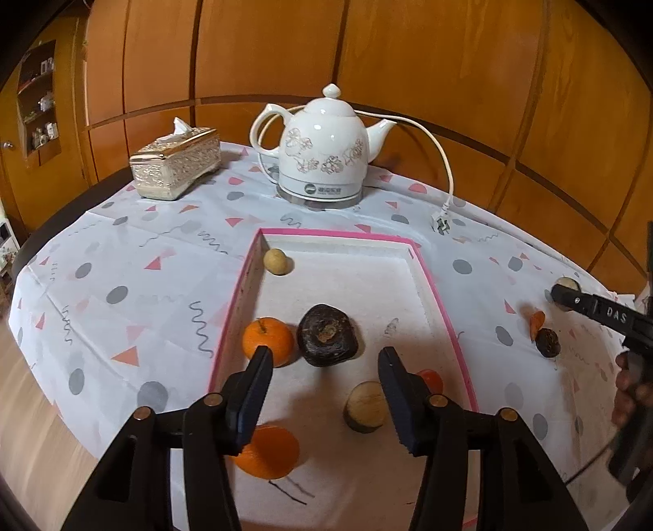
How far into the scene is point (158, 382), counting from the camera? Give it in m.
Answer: 0.159 meters.
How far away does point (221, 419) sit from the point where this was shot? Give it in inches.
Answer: 2.7 inches or so.
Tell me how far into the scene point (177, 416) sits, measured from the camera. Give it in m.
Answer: Roughly 0.069 meters.
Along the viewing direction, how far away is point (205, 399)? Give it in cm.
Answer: Roughly 7.4 centimeters from the viewpoint.
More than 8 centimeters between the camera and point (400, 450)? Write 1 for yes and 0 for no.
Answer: 1
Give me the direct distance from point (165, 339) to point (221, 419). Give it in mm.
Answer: My estimate is 162 millimeters.
